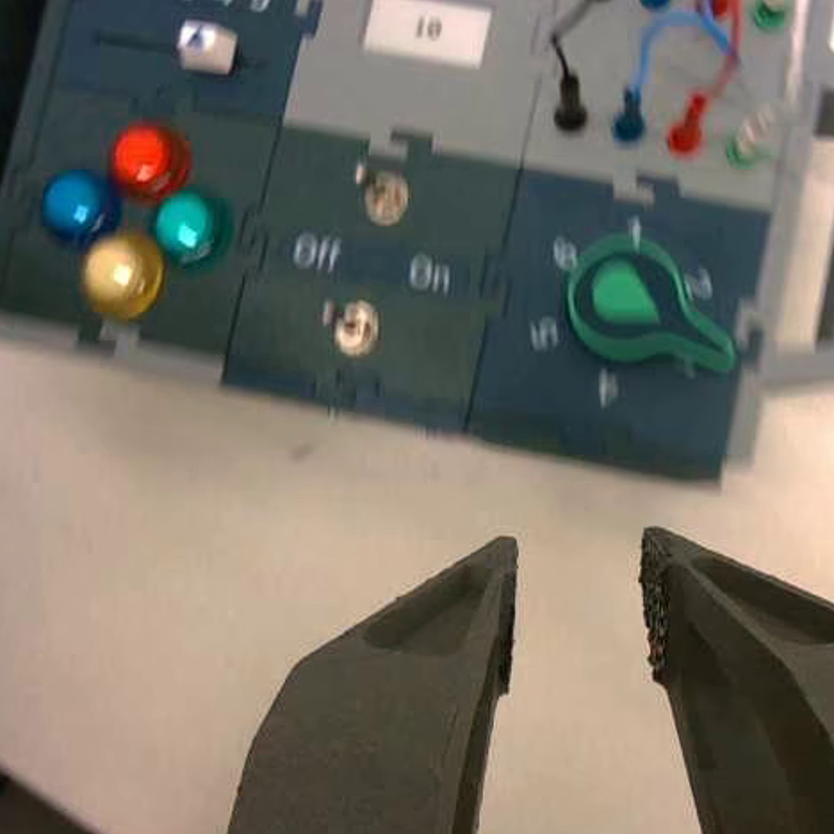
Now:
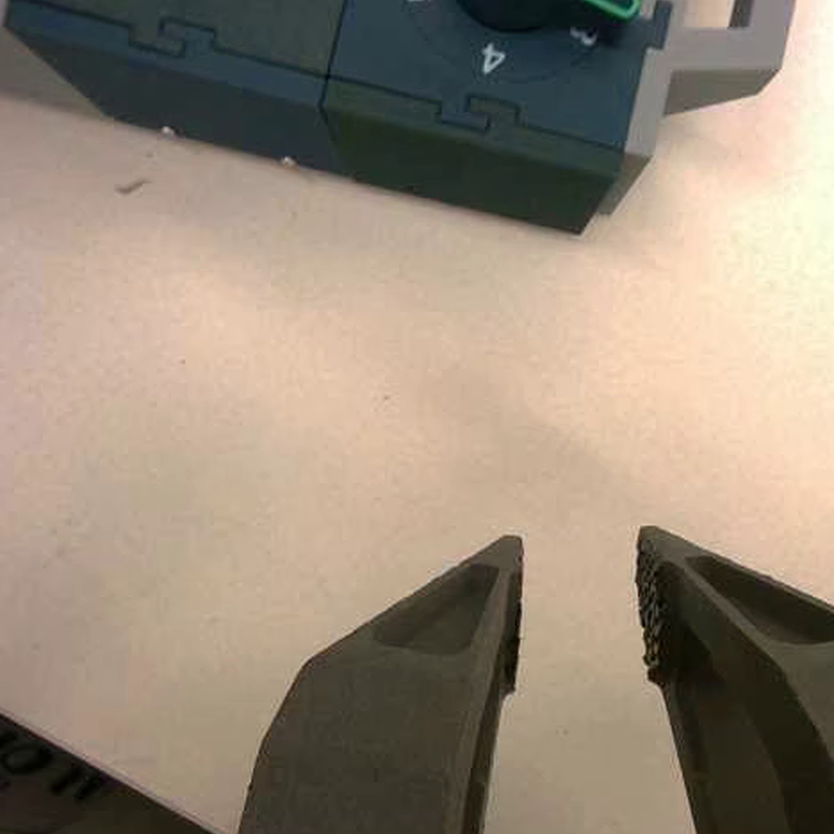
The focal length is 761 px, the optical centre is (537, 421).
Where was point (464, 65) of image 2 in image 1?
[583, 393]
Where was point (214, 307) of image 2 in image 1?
[371, 552]
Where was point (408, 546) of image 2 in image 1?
[541, 764]
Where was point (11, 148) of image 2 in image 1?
[210, 425]
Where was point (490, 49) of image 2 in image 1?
[605, 379]
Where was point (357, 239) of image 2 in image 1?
[490, 489]
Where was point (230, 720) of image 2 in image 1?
out of view
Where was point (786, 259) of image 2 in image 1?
out of view
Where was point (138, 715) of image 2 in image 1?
out of view
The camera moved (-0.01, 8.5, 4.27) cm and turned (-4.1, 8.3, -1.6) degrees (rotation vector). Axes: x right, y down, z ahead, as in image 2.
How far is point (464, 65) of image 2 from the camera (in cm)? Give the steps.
Match in image 1: (583, 393)
Lens distortion: small
With the camera's turn undone = (583, 393) rotated by (4.1, -8.3, 1.6) degrees = (474, 338)
Disparity in y = 338 - 65 = 273 px
Pixels from centre = 338 - 421 = -83 px
Depth = (focal length * move down - pixels from centre * move ahead) / disparity = (761 * 8.5 - (-83) * 4.27) / 273 = (6468.5 - (-354.41)) / 273 = 6822.91 / 273 = 25.0 cm
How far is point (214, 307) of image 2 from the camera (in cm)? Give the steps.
Match in image 1: (371, 552)
Lens distortion: small
With the camera's turn undone = (371, 552) rotated by (4.1, -8.3, 1.6) degrees = (250, 495)
Disparity in y = 495 - 307 = 188 px
Pixels from centre = 495 - 421 = 74 px
Depth = (focal length * move down - pixels from centre * move ahead) / disparity = (761 * 8.5 - 74 * 4.27) / 188 = (6468.5 - 315.98) / 188 = 6152.52 / 188 = 32.7 cm
